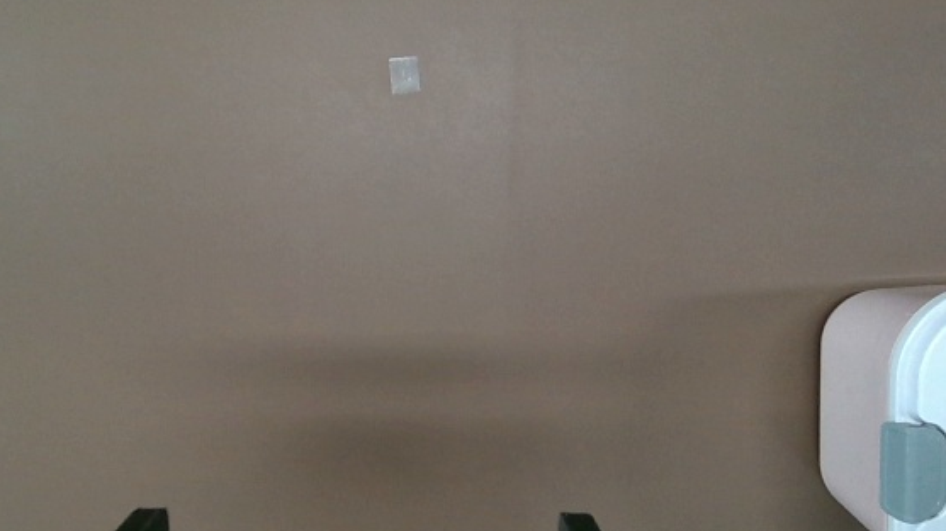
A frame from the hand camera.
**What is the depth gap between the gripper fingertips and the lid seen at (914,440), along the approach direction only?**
253 mm.

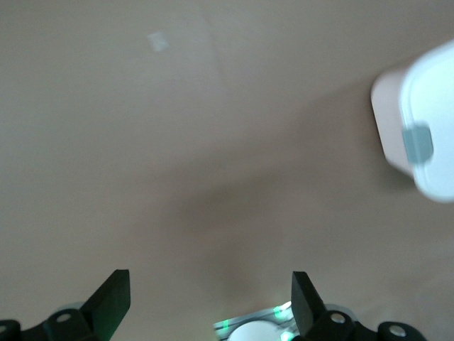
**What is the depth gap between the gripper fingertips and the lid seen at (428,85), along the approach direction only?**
244 mm.

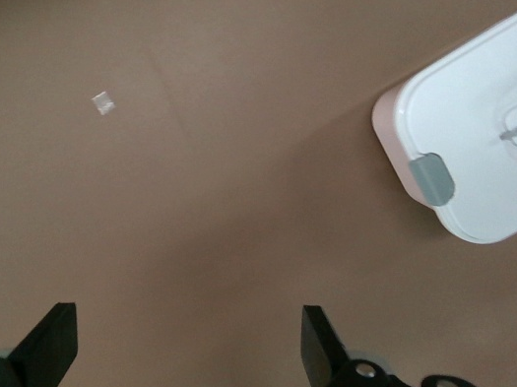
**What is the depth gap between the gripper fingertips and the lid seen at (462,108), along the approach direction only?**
295 mm.

